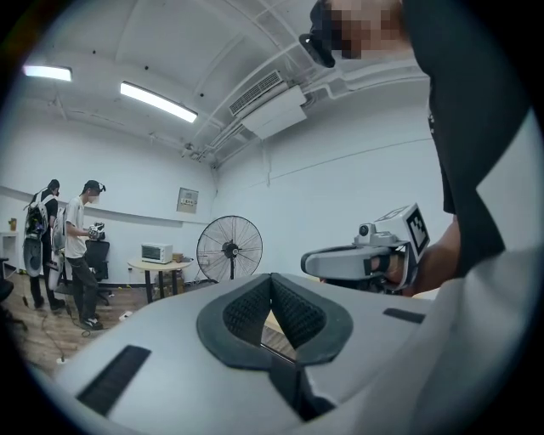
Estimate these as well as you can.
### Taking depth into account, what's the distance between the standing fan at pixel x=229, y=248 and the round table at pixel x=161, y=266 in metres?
about 1.08 m

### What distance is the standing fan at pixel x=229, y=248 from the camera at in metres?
about 1.40 m

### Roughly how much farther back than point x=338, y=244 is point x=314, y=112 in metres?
about 0.41 m

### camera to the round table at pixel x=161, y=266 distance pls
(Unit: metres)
about 1.39 m

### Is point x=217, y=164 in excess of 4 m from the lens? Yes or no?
no

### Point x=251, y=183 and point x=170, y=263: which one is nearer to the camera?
point x=170, y=263

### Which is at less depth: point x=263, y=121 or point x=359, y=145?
point x=359, y=145

